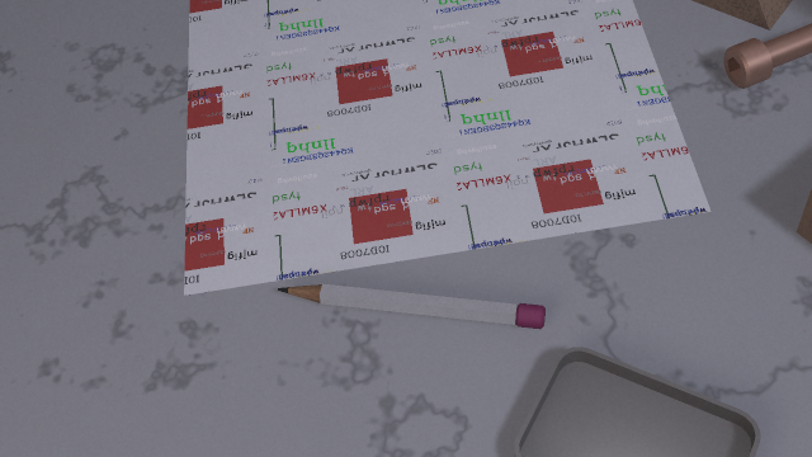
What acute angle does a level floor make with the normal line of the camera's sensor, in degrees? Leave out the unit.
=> 54
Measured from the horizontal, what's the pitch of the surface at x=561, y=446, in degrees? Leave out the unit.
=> 0
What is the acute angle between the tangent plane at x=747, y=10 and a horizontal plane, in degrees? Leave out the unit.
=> 90
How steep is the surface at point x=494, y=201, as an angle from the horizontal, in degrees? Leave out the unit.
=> 0
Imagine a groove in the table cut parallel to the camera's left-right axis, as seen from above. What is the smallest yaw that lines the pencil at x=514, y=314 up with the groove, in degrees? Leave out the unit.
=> 11
